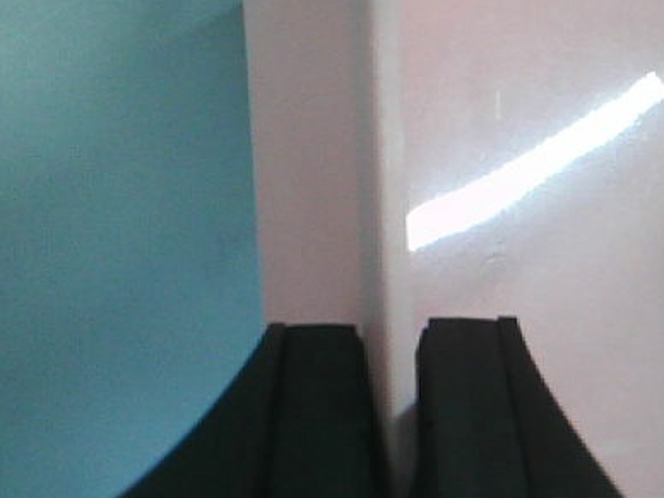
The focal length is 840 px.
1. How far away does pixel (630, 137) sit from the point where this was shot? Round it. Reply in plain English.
The z-distance from the camera to pixel (630, 137) is 24cm.
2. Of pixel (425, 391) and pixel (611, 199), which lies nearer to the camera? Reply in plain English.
Between pixel (425, 391) and pixel (611, 199), the lens is nearest to pixel (425, 391).
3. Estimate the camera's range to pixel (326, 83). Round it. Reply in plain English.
The scene depth at pixel (326, 83) is 13cm.
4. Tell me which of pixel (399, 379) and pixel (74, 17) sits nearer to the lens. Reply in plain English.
Of pixel (399, 379) and pixel (74, 17), the shallower in depth is pixel (399, 379).
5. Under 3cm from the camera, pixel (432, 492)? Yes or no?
No
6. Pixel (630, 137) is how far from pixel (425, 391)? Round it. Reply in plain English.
The distance separating pixel (425, 391) and pixel (630, 137) is roughly 17cm.
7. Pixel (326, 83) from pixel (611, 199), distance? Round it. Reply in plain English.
The estimated distance from pixel (611, 199) to pixel (326, 83) is 14cm.
